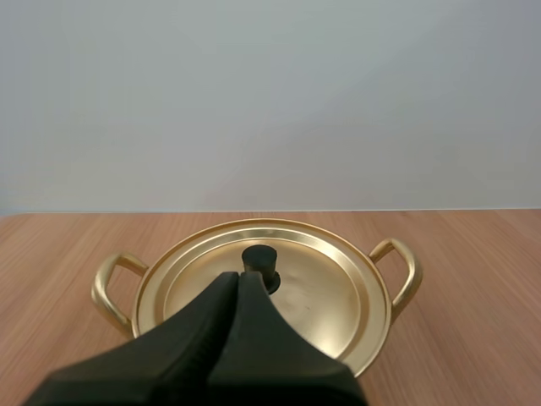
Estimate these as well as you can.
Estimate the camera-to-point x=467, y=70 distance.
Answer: Around 36.0 centimetres
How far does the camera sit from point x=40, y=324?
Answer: Around 27.7 centimetres
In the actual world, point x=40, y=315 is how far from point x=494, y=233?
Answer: Around 49.3 centimetres
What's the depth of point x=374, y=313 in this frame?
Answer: Around 20.5 centimetres
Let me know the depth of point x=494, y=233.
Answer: Around 40.2 centimetres
